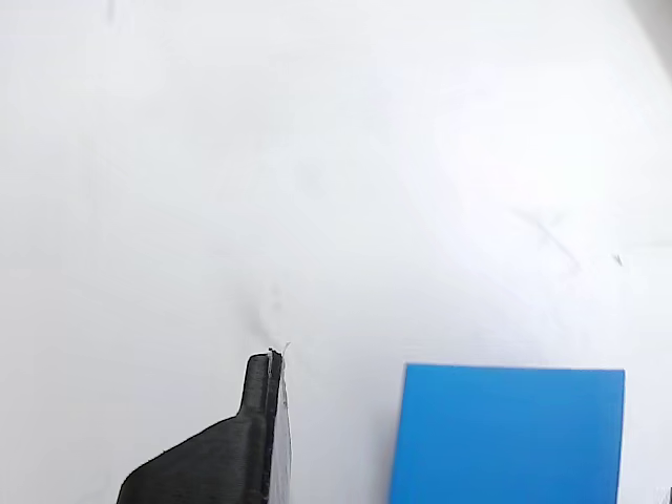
Q: Give the depth of the surface at <57, 486> relative to the camera.
A: ~22.2 centimeters
Q: i need the depth for the surface at <412, 286>
A: ~23.4 centimeters
Q: What distance separates the surface at <26, 83> from the camera?
A: ~29.9 centimeters
Q: What's the z-distance of the surface at <44, 481> from the camera?
A: ~22.3 centimeters
Q: Give the depth of the surface at <394, 203> relative to the camera.
A: ~24.7 centimeters
